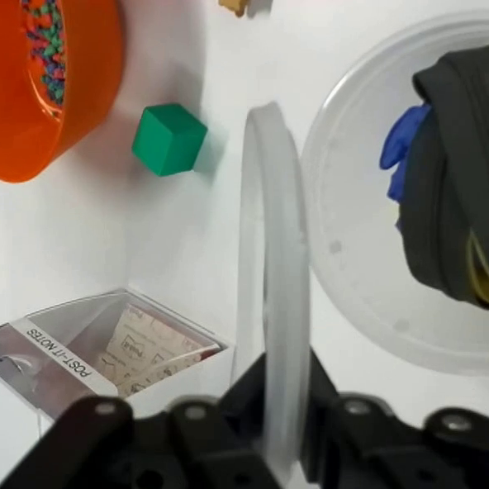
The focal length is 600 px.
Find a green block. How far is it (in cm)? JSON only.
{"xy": [170, 140], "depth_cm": 34.6}
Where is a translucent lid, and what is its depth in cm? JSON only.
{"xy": [286, 248], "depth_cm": 13.2}
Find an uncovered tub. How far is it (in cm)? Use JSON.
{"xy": [357, 248], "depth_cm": 23.6}
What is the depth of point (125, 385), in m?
0.348
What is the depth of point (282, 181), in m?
0.135
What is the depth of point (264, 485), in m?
0.095
